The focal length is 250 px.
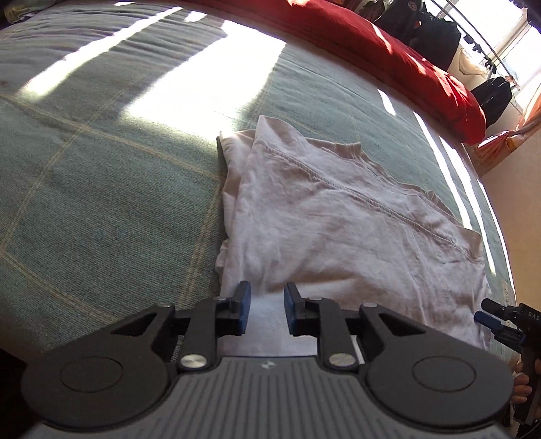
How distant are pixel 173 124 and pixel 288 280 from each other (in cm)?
19.4

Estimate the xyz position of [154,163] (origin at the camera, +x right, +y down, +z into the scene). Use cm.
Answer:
(-10.0, -5.6, 20.3)

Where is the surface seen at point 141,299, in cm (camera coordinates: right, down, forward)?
(-8.3, 4.8, 14.8)

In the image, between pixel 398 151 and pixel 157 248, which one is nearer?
pixel 157 248

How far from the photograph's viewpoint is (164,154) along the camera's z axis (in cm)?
21.3

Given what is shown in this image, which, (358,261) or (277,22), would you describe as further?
(277,22)

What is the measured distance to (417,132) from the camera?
544 millimetres

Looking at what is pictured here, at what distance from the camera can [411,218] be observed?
0.988 feet

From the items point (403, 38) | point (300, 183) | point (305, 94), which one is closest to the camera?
point (300, 183)

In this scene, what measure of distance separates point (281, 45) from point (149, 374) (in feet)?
2.13

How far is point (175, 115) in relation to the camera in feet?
0.81

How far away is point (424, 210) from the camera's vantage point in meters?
0.33

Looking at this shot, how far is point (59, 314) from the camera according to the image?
115 millimetres

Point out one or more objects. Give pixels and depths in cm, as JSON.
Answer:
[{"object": "red bolster", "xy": [389, 57], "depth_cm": 56.9}, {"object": "folded white garment", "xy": [338, 233], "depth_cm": 23.0}, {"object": "green bedspread", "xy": [101, 203], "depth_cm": 16.7}]

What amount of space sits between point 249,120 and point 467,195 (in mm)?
620

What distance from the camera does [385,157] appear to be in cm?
37.3

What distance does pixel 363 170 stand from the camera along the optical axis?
1.020 feet

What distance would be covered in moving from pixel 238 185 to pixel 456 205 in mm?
488
